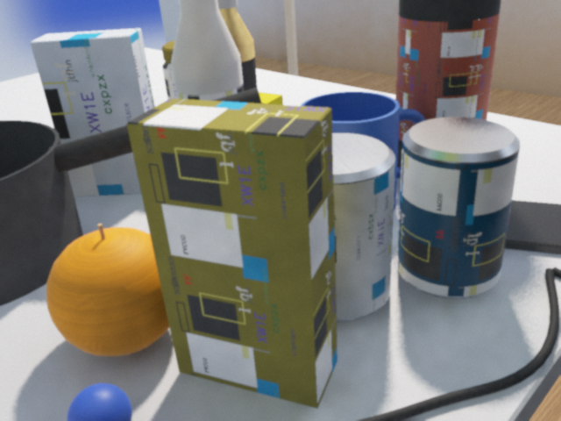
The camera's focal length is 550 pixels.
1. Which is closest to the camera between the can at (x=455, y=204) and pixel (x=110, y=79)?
can at (x=455, y=204)
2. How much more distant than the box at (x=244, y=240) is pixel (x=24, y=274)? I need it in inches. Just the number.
5.8
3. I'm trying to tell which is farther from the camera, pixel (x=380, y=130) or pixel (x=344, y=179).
pixel (x=380, y=130)
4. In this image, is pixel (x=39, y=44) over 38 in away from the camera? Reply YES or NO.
NO
